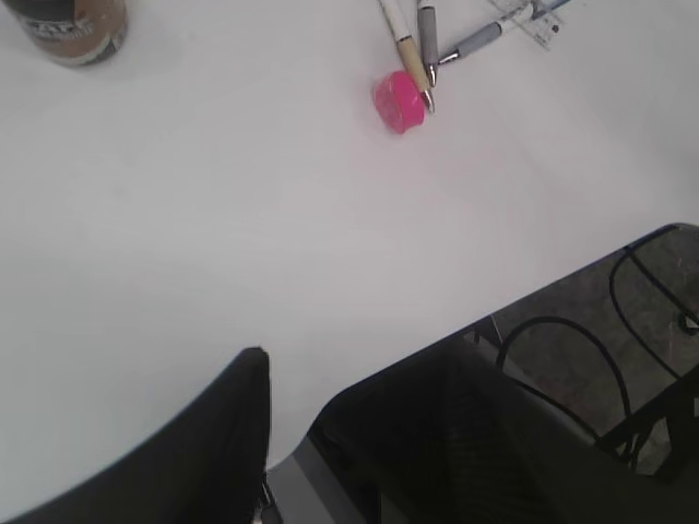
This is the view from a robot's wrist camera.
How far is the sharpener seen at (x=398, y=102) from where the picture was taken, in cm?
Around 35.0 cm
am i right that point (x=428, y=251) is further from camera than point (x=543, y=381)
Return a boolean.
False
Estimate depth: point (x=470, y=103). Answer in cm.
Around 40.0 cm
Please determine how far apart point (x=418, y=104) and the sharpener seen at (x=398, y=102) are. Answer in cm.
Around 1.4 cm
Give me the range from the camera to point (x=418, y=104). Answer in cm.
Around 35.3 cm
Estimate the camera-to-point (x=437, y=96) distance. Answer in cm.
Around 39.3 cm
